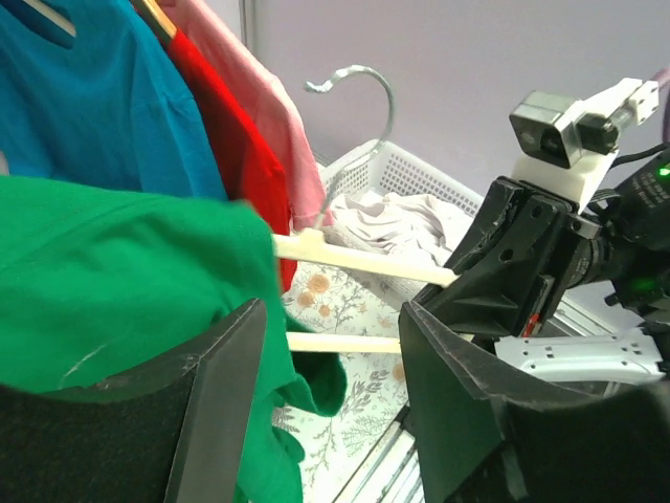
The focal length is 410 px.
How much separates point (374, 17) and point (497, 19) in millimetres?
221

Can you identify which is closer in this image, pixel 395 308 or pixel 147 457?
pixel 147 457

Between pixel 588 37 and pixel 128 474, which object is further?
pixel 588 37

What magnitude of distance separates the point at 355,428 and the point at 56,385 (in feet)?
1.70

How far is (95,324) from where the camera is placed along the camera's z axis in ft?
0.50

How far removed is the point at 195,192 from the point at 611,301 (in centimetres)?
41.8

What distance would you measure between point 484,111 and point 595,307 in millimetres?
421

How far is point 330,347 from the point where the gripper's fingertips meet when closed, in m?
0.11

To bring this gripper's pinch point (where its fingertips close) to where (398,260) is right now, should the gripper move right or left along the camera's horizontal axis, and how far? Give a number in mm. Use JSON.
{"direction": "right", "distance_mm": 40}

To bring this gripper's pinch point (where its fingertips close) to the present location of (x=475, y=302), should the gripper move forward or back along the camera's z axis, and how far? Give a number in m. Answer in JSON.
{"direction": "forward", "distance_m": 0.127}

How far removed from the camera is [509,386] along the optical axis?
0.07 meters

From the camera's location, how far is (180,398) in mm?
72

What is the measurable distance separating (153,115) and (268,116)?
120 mm

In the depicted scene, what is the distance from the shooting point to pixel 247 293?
0.641ft

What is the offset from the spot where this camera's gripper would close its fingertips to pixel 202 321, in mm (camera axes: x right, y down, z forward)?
(-56, 10, 32)

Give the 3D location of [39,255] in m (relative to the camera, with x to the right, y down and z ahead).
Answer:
(-0.103, -0.001, 0.139)

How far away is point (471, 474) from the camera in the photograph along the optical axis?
7.2 centimetres

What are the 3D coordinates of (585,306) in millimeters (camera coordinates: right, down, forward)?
(474, 95, 771)

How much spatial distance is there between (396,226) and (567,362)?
1.140 ft

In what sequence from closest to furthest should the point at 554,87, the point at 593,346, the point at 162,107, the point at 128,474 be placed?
the point at 128,474
the point at 162,107
the point at 593,346
the point at 554,87

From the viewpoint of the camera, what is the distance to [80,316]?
5.79 inches

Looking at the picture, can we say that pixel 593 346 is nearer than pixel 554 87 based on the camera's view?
Yes

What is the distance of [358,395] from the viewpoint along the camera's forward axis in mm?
631

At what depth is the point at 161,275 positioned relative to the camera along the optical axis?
0.551 ft

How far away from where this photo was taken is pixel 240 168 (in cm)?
43.9

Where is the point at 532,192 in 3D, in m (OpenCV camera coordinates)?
(0.131, -0.043, 0.271)

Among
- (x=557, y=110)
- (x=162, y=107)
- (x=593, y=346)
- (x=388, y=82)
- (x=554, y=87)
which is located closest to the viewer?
(x=557, y=110)
